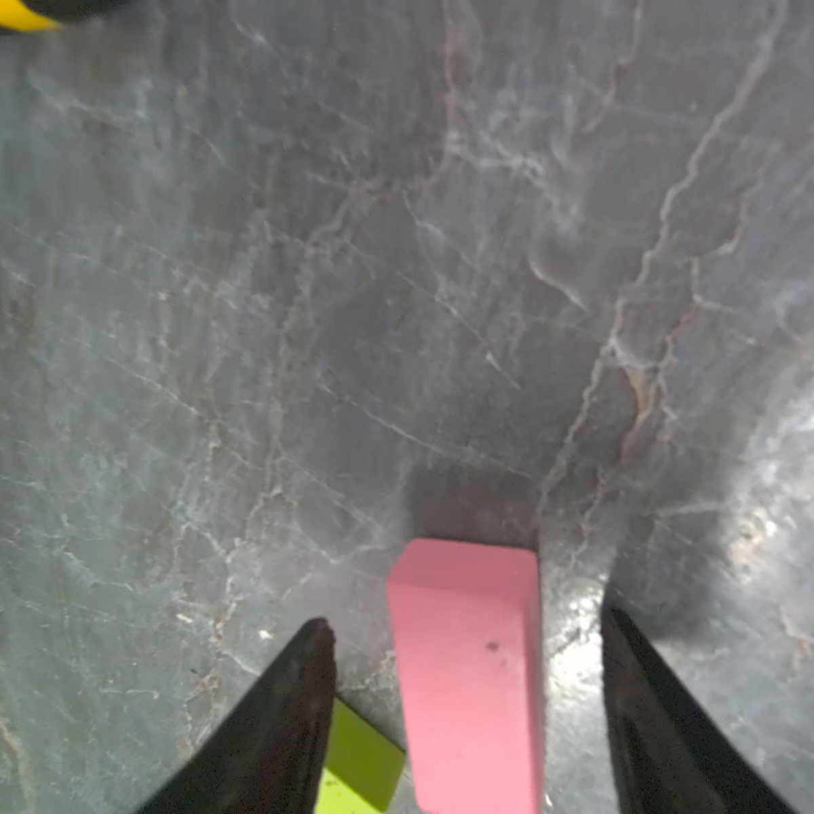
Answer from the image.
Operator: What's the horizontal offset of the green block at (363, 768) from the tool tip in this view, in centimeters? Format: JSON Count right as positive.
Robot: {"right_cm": -2.7}
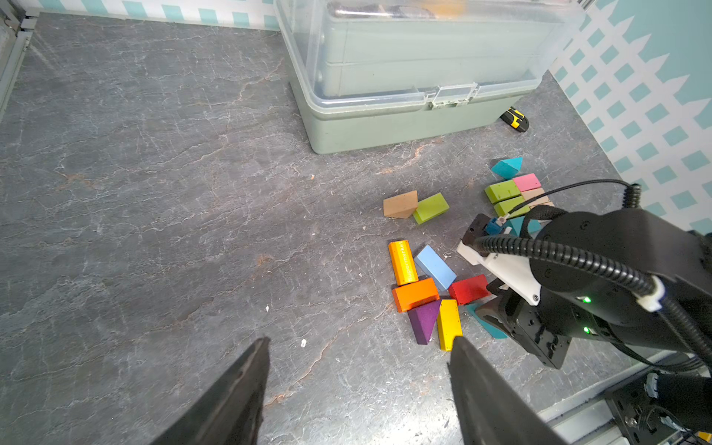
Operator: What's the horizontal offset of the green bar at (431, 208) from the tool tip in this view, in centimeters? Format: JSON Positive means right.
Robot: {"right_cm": 11.7}
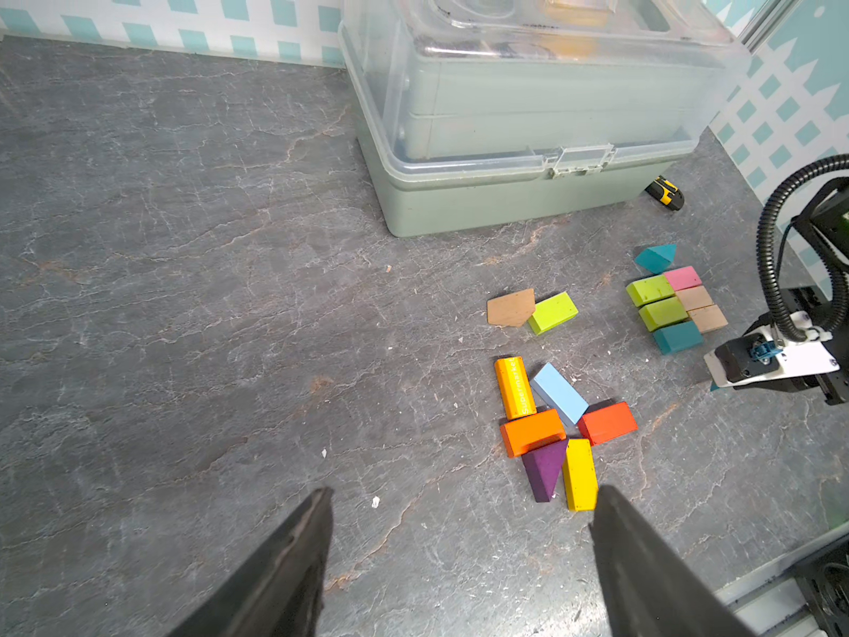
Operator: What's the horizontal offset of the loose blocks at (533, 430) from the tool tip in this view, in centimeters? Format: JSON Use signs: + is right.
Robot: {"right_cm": 7.1}
